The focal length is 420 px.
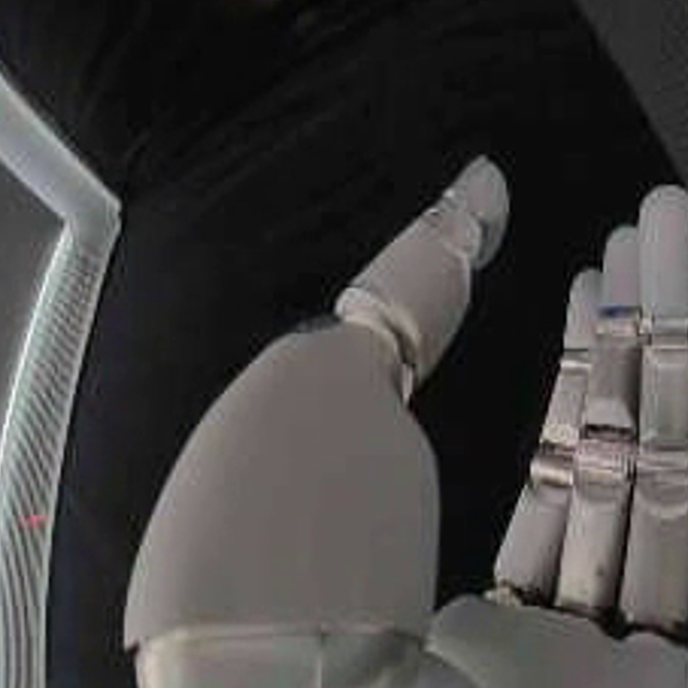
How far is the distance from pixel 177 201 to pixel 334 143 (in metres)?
0.71

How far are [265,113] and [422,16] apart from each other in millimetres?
593

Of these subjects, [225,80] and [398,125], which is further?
[225,80]

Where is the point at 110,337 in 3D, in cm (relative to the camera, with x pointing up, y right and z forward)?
(2.4, -89.4, 147.8)

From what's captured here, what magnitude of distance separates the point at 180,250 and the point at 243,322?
47.1cm

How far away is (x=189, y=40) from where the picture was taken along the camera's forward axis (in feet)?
4.39

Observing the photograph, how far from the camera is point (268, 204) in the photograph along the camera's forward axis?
1181mm

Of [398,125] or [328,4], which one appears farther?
[328,4]

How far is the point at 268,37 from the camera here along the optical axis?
139.6cm

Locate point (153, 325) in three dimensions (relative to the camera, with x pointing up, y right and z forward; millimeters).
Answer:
(50, -635, 1320)

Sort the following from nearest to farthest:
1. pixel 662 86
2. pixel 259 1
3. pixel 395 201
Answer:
pixel 662 86
pixel 395 201
pixel 259 1

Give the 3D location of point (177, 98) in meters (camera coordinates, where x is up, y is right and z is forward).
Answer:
(0.756, -0.697, 1.505)

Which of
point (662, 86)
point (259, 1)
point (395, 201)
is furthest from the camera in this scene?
point (259, 1)

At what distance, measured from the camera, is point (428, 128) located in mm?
950

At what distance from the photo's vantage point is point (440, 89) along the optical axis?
3.194 feet

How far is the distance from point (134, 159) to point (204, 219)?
0.63m

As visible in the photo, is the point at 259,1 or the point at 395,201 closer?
the point at 395,201

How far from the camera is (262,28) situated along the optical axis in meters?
1.36

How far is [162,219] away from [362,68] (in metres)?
0.87

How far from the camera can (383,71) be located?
3.657 feet

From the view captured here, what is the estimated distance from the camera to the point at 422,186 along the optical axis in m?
0.90

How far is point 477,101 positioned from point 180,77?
1.15 m

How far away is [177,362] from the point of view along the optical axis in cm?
118.7
